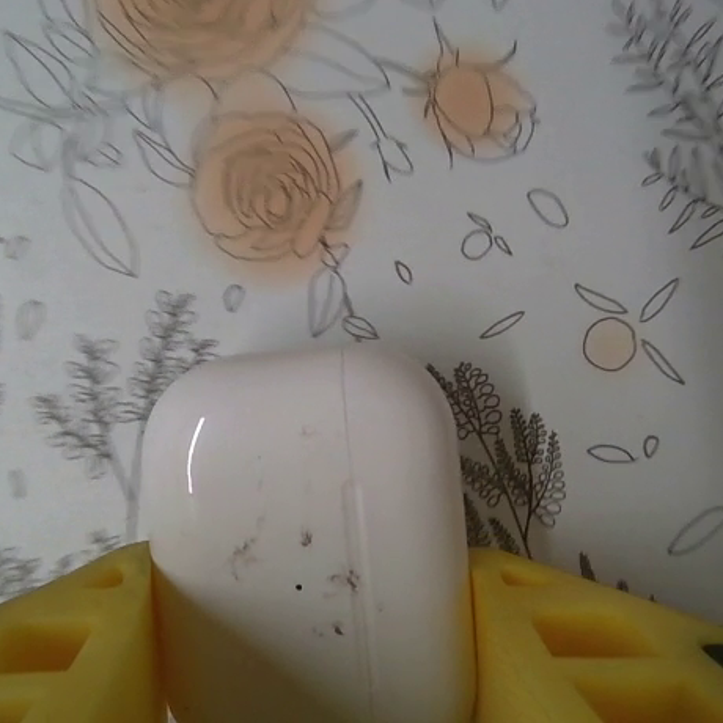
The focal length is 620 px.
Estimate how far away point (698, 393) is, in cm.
10.4
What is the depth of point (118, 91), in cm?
11.0
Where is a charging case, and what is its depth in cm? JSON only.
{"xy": [299, 510], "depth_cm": 7.7}
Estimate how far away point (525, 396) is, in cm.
10.5
